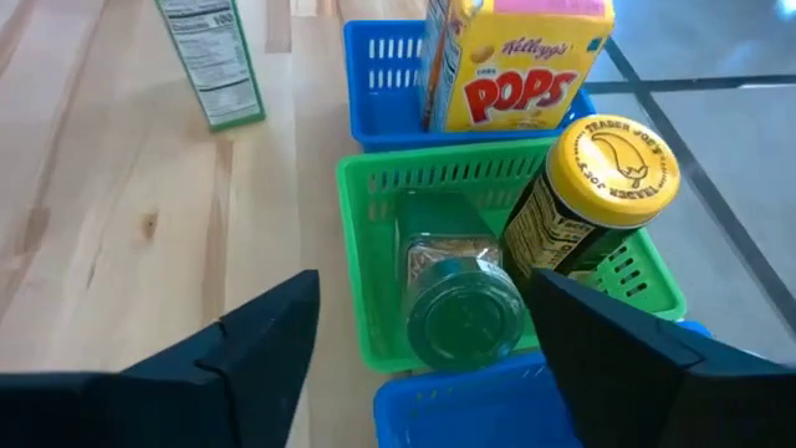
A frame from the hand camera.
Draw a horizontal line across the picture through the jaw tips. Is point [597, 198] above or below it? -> Point [597, 198] appears above the jaw tips in the picture.
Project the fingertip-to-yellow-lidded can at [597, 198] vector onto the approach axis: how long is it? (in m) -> Around 0.048 m to go.
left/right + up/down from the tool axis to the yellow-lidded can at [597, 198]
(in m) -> It needs 0.064 m to the right and 0.011 m up.
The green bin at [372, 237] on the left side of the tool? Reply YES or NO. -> YES
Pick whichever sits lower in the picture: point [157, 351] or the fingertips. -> In the picture, point [157, 351] appears lower than the fingertips.
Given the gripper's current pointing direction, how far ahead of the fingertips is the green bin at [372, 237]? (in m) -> Estimated 0.141 m.
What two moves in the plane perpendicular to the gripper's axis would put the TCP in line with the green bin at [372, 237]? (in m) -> The sideways and vertical offset from the gripper's axis to the green bin at [372, 237] is 0.026 m to the left and 0.044 m down.
